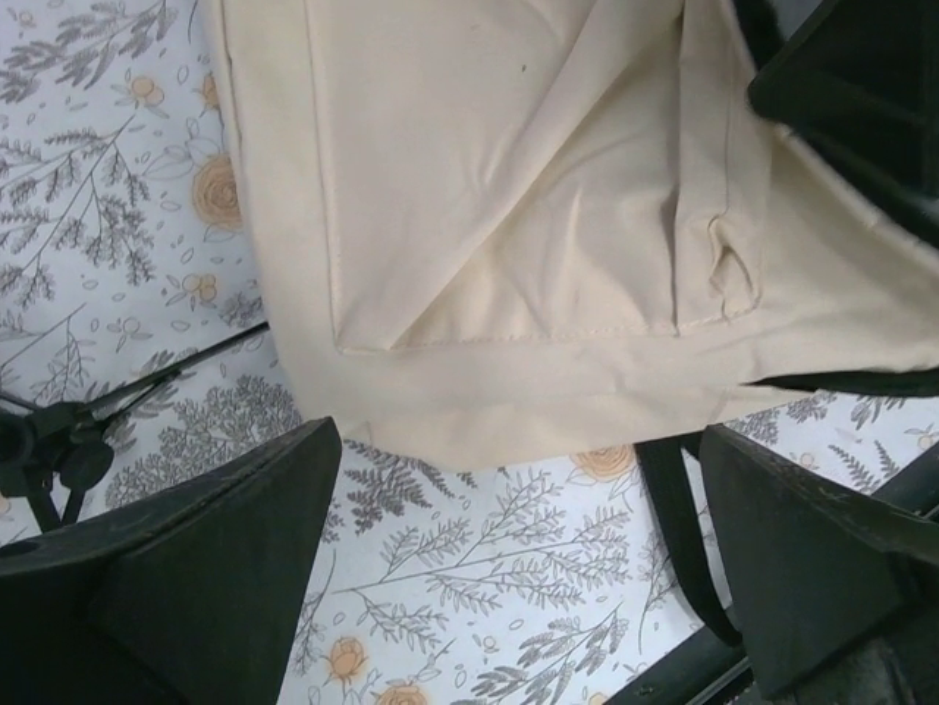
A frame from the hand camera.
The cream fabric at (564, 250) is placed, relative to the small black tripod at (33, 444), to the right in this shot.
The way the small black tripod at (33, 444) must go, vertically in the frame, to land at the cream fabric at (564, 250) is up.
